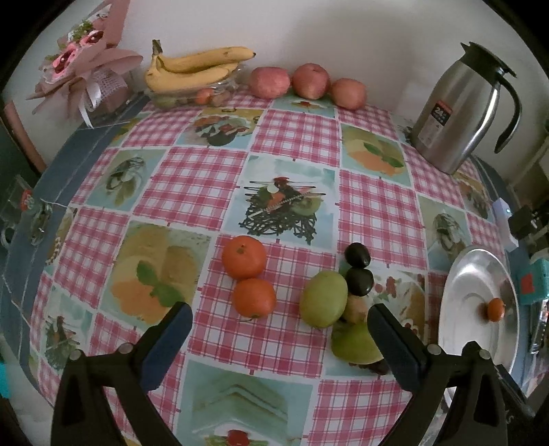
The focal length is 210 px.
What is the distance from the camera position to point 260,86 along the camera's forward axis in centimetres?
31.0

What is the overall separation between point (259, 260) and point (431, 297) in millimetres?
206

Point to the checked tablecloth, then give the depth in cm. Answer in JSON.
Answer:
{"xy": [192, 192], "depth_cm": 23.6}

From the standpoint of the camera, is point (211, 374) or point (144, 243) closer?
point (211, 374)

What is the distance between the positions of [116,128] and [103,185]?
0.185 m

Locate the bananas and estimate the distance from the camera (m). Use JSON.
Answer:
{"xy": [196, 69], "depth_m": 0.282}

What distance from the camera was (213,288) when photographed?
0.629ft

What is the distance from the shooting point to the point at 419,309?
191 millimetres

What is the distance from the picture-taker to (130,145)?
0.273 m

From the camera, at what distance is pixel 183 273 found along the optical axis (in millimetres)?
195

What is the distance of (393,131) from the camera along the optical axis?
0.329 meters

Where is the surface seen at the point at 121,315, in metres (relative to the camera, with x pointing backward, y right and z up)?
(-0.168, -0.165, -0.078)

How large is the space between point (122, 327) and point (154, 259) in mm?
85

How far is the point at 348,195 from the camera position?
247mm

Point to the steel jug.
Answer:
(460, 113)

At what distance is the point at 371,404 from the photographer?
5.79 inches

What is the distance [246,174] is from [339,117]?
21.7 centimetres

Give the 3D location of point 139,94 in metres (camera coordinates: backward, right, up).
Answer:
(-0.371, -0.372, 0.395)

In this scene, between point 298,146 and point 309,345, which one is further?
point 298,146

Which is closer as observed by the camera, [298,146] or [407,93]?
[298,146]
